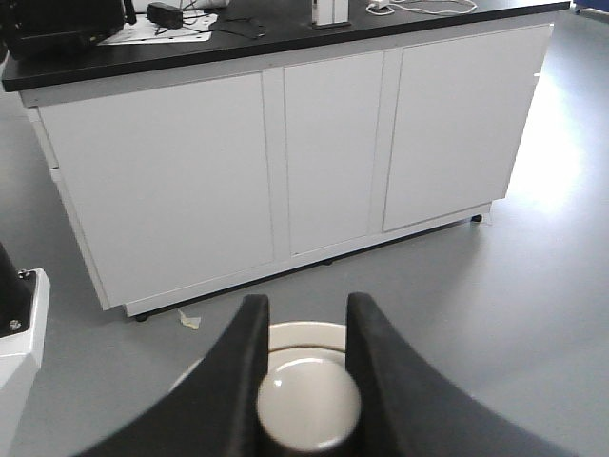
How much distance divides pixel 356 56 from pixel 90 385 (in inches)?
44.52

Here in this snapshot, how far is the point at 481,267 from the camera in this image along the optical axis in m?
1.65

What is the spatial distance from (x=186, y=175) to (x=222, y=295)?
1.553 ft

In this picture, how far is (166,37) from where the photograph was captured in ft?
3.84

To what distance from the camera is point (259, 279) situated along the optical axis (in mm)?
1597

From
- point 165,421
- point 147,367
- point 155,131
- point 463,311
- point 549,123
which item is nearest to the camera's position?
point 165,421

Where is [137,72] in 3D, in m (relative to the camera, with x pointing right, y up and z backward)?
(-0.374, 0.314, -1.055)

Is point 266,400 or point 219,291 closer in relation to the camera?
point 266,400

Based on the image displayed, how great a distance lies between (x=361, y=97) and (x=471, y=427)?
1.32 meters

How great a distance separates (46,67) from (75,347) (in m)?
0.79

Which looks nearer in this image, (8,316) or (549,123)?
(8,316)

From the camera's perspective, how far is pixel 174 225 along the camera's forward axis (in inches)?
51.97

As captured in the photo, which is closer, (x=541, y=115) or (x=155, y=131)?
(x=155, y=131)

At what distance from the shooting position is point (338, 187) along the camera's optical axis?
1.47m

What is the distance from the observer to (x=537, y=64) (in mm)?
1501

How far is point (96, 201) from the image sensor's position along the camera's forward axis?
1.20 metres

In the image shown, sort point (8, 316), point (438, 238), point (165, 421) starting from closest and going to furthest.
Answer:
1. point (165, 421)
2. point (8, 316)
3. point (438, 238)

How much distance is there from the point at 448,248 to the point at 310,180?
0.65 meters

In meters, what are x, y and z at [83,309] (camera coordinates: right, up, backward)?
(-0.698, -0.304, -1.491)

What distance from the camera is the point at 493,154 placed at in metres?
1.65

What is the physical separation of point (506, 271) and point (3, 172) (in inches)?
86.39

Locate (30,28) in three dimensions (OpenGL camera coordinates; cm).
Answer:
(-18.6, 12.6, -32.1)

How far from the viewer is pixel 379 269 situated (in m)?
1.64
